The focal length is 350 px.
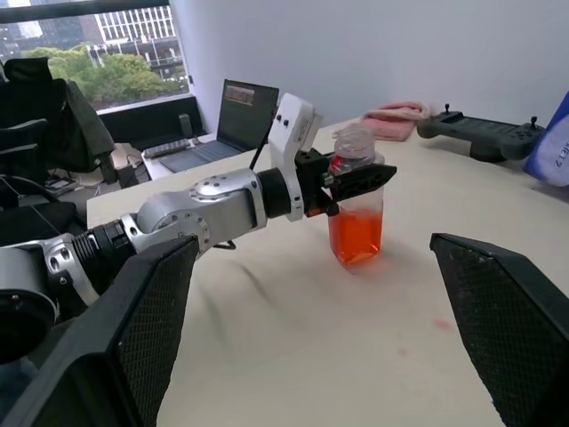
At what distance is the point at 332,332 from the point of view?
1.138 feet

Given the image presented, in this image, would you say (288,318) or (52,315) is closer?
(52,315)

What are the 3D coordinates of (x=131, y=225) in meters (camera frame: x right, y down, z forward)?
(-0.126, 0.008, 0.294)

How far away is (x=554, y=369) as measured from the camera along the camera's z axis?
0.197 feet

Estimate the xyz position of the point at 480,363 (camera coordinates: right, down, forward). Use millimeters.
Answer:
(45, 33, 78)

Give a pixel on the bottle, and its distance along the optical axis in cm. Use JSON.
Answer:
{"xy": [357, 198], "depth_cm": 37.8}

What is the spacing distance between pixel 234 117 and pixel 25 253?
868 millimetres

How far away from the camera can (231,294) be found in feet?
1.338

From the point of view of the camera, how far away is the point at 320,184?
33.0cm

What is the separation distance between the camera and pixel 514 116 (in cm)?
62.2

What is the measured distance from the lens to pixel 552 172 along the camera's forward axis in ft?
1.550

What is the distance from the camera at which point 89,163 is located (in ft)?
5.356

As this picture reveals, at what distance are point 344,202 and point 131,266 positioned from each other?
320 millimetres

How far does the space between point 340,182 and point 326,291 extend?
0.131m

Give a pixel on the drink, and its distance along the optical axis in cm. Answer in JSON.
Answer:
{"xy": [356, 235], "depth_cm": 40.5}

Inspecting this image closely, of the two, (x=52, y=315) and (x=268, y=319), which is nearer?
(x=52, y=315)

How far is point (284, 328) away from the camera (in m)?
0.358

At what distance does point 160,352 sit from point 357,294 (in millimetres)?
335

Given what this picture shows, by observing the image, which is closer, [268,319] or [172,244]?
[172,244]
